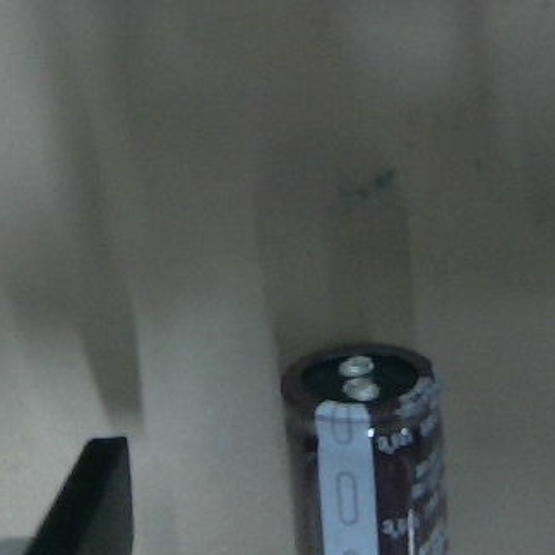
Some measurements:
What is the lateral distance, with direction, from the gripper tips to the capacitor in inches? 0.1 left
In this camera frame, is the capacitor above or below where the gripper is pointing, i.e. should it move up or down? up
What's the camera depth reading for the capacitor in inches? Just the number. 5.4
